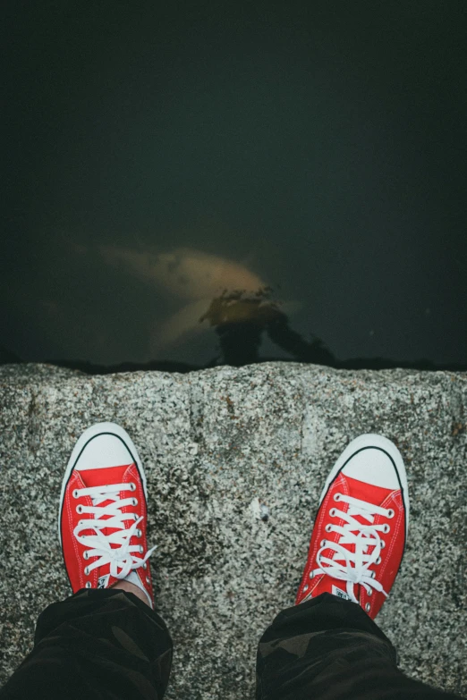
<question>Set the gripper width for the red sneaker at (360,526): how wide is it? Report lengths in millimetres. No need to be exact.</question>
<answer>116</answer>
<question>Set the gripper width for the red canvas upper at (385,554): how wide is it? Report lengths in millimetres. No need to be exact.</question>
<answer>118</answer>
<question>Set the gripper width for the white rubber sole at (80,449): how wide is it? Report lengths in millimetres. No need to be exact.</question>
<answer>118</answer>
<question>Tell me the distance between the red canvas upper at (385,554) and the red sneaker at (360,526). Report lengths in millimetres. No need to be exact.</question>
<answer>44</answer>
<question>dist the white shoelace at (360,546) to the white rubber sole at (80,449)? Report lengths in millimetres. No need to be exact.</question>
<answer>378</answer>
